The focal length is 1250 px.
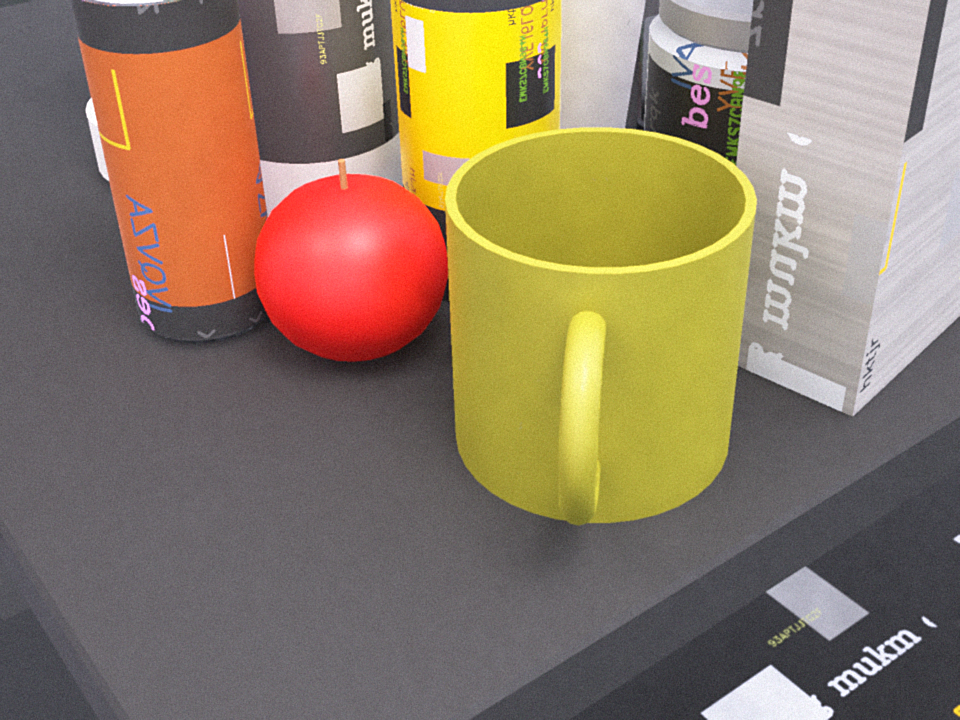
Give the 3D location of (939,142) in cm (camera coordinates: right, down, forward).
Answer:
(14.0, -6.6, 38.1)

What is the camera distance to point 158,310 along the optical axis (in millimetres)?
454

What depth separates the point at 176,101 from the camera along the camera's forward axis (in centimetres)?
40.5

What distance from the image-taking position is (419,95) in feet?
1.438

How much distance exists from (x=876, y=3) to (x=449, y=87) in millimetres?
146

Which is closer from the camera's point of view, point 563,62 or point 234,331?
point 234,331

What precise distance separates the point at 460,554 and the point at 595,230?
0.397 ft

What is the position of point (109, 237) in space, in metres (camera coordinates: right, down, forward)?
(-0.157, -0.052, 0.531)

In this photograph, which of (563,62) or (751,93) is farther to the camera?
(563,62)

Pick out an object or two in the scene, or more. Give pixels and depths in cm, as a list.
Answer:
- mug [625, 310]: 33.5 cm

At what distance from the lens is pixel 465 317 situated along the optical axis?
36.5cm

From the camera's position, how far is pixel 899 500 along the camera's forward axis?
1.384 ft

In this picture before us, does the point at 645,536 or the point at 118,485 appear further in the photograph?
the point at 118,485

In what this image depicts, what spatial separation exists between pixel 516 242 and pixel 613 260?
3.5cm

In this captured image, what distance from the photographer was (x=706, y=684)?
118.5cm

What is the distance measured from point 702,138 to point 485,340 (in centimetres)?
17.8

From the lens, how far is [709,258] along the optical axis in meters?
0.336

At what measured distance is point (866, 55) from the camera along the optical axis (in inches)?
14.00
